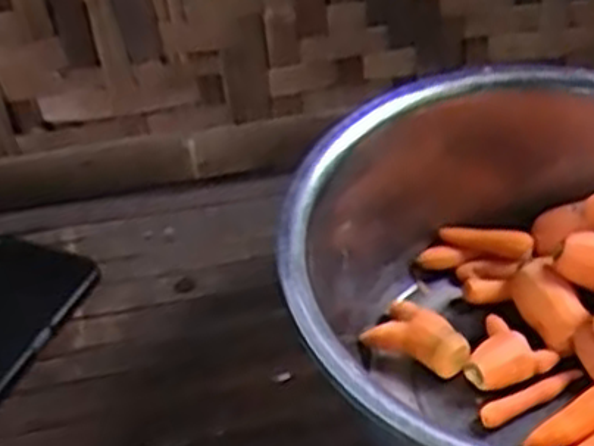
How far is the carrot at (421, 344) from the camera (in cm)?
60.3
